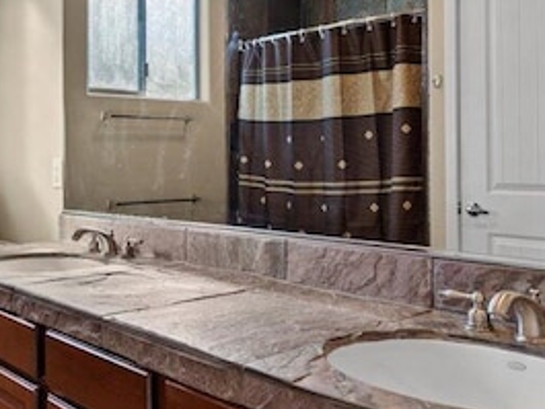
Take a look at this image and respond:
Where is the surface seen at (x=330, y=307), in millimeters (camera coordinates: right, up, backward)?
(114, -210, -1395)

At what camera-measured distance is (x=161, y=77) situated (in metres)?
2.17

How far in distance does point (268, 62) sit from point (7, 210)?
5.69ft

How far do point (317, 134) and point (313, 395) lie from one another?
900mm

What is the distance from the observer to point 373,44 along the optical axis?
1525mm

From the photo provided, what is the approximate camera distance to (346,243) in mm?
1593

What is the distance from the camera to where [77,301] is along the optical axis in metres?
1.42

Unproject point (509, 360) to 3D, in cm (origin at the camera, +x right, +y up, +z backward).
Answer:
(37, -24, -110)

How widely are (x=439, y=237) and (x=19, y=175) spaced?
2.05 metres

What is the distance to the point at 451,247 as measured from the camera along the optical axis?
1.39 meters

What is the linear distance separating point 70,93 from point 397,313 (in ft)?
5.46

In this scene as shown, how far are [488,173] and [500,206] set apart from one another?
0.07 m

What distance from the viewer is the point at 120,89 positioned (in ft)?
7.66

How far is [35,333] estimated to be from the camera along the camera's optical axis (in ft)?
4.91

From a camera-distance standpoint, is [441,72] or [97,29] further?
[97,29]

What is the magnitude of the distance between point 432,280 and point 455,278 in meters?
0.05

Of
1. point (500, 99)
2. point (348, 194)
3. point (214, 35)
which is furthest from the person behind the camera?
point (214, 35)

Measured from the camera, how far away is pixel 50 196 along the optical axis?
2.64m

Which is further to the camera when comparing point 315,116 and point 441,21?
point 315,116

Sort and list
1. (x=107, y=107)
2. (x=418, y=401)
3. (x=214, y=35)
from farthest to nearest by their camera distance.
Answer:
(x=107, y=107) > (x=214, y=35) > (x=418, y=401)

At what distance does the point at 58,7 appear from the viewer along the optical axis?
2515 mm

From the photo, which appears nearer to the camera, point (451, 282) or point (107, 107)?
point (451, 282)

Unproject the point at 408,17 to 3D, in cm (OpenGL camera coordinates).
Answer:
(29, 40, -144)
